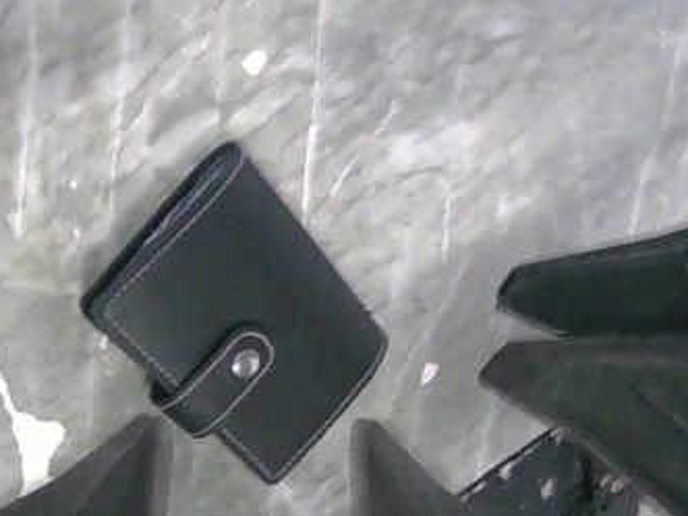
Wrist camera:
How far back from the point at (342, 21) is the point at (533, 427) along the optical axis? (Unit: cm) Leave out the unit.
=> 12.1
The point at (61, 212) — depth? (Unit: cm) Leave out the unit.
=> 24.9
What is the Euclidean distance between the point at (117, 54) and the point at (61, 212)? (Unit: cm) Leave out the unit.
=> 5.2
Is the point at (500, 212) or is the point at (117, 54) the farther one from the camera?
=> point at (500, 212)
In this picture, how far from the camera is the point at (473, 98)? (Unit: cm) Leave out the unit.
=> 35.3
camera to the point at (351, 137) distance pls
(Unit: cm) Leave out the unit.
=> 31.6
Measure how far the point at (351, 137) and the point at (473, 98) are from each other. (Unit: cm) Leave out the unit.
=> 6.7
